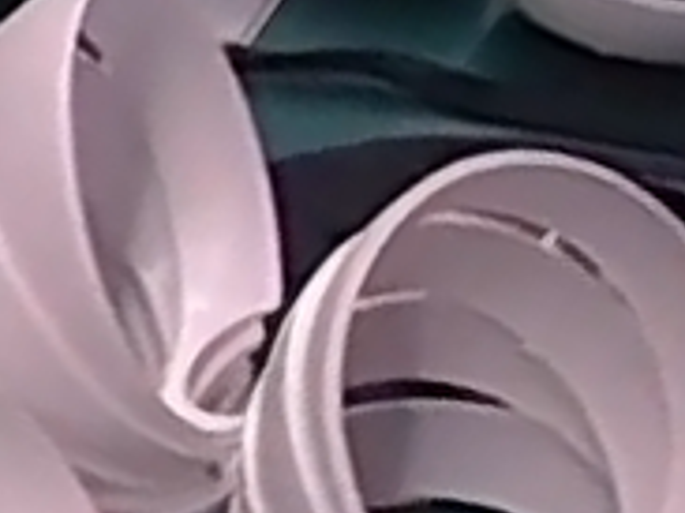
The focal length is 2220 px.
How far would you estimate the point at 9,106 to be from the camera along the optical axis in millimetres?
499

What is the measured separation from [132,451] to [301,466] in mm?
40

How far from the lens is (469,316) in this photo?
0.569 meters

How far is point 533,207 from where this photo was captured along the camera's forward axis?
53.6 centimetres

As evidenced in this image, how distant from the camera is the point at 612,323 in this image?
0.563 m

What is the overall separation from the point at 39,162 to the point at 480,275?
12.7 centimetres

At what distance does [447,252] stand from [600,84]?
11.76 inches

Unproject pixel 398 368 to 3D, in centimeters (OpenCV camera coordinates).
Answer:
(1.5, 2.9, 58.0)

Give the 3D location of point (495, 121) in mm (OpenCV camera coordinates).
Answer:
(56, -49, 807)

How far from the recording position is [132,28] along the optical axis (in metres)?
0.562

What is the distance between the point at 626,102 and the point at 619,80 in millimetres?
10

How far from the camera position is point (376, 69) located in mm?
828

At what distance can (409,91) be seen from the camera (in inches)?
32.31

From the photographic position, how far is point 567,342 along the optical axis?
571 millimetres

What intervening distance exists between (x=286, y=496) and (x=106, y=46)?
0.132 metres

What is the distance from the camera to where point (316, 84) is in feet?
2.691

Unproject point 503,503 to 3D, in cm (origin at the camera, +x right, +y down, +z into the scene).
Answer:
(4.3, 6.6, 59.8)
